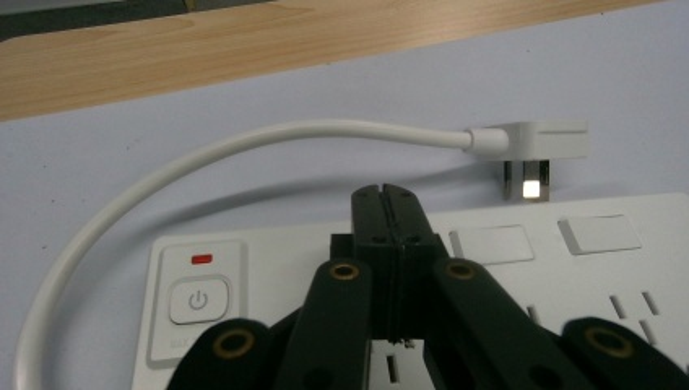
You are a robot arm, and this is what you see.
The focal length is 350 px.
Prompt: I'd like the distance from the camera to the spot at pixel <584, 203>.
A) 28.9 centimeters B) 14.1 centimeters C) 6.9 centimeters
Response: B)

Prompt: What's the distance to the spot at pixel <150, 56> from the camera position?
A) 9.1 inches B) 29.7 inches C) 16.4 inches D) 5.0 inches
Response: A)

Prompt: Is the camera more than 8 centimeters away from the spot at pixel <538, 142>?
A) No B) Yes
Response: B)

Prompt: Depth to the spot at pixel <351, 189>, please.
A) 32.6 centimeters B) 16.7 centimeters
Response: B)

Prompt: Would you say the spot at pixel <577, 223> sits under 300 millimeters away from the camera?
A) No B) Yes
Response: B)

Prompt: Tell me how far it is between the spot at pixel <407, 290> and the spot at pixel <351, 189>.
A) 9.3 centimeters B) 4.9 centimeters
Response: A)

